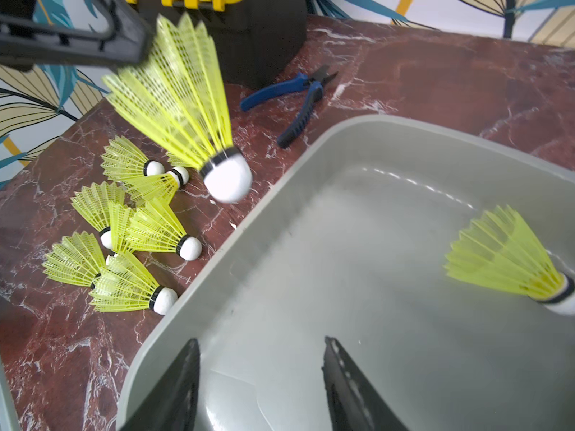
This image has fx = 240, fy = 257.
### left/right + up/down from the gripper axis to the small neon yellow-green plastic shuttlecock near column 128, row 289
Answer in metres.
It's 0.150 meters left and 0.105 meters down.

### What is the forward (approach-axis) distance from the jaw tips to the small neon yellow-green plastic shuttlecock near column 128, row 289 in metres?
I'd say 0.143 meters.

